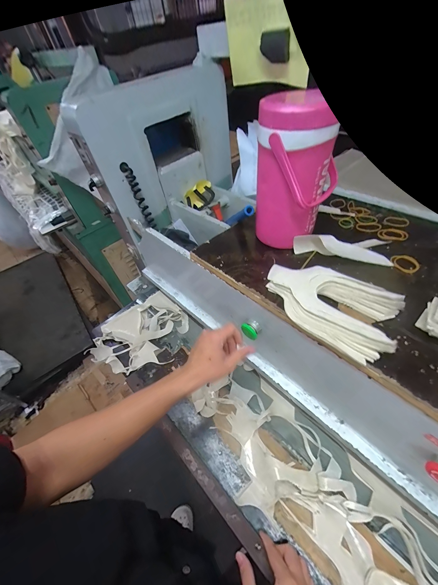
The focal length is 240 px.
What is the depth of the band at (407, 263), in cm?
42.0
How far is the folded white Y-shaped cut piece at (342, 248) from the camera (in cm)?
45.2
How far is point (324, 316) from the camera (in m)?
0.350
